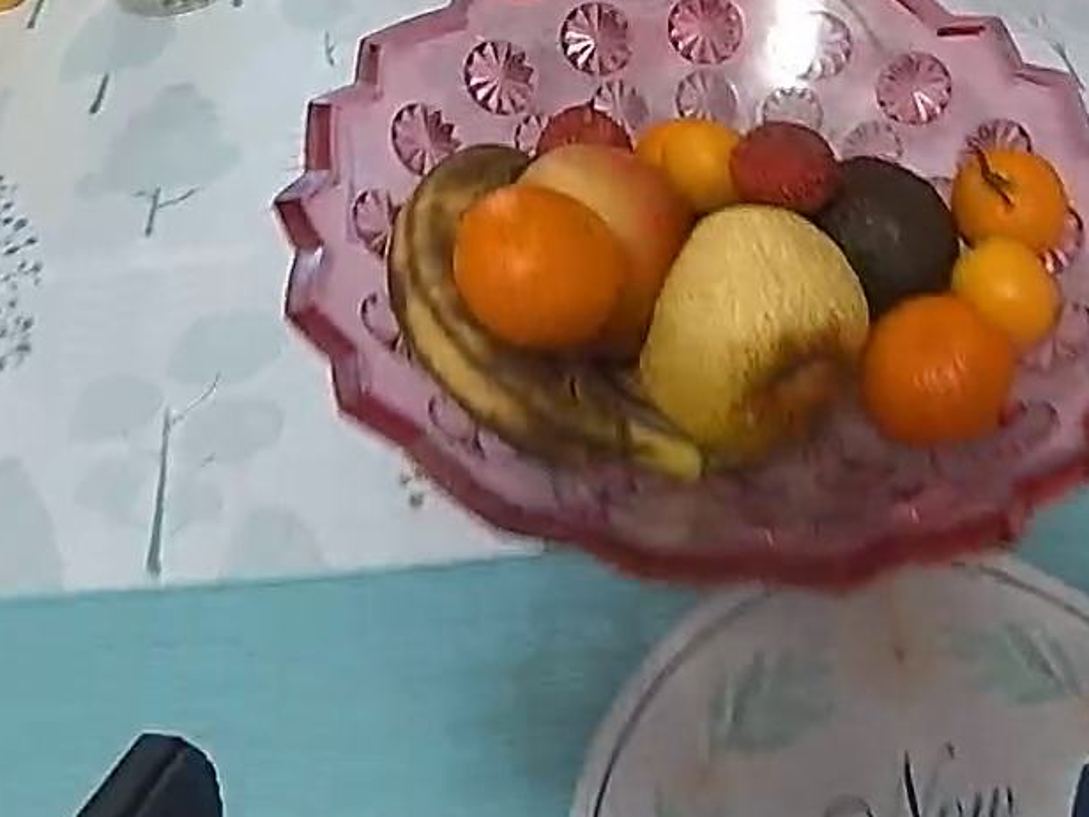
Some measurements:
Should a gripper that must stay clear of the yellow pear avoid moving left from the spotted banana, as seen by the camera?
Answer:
no
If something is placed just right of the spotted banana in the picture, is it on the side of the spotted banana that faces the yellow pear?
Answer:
yes
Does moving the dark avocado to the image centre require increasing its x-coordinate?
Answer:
no
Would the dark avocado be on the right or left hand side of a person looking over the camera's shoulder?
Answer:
right
